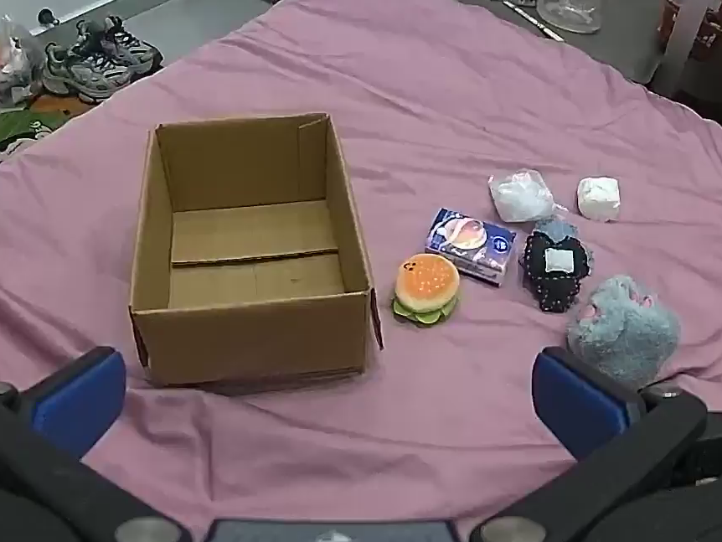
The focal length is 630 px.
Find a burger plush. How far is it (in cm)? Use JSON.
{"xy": [426, 288], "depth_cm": 46.7}
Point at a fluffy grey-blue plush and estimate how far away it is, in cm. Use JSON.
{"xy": [623, 330], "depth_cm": 40.5}
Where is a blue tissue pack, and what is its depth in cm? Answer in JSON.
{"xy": [470, 245], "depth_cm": 51.3}
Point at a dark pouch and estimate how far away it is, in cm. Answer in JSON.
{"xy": [554, 270], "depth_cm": 49.2}
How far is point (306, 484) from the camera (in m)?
0.37
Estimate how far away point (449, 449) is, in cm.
39.1
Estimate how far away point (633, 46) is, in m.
0.95
